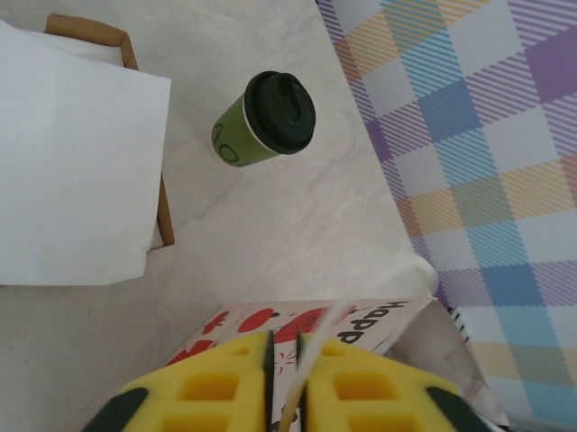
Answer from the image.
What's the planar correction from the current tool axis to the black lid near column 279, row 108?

3 mm to the left; 15 mm up

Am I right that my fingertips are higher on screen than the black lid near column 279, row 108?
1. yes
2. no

2

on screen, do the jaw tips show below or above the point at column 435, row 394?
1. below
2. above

2

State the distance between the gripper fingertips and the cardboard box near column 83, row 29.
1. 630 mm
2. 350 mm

2

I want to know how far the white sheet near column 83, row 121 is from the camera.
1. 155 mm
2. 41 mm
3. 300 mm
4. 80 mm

3

